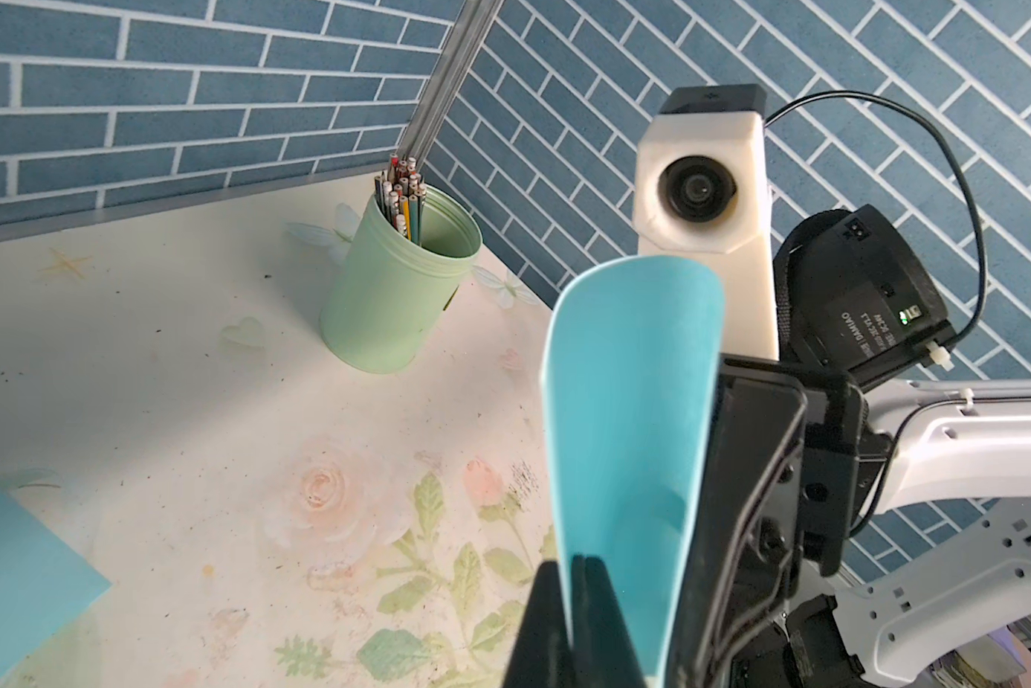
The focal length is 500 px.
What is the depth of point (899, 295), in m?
0.197
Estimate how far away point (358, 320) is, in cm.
47.0
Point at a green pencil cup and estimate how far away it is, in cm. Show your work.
Position in the image: (398, 280)
Endpoints: (346, 257), (449, 301)
Apparent span = √((449 − 346)² + (301 − 257)²) = 112 px
True span ≈ 9.8 cm
Distance = focal length × true span / apparent span = 500 × 9.8 / 112 = 43.8 cm
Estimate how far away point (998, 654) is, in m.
0.715
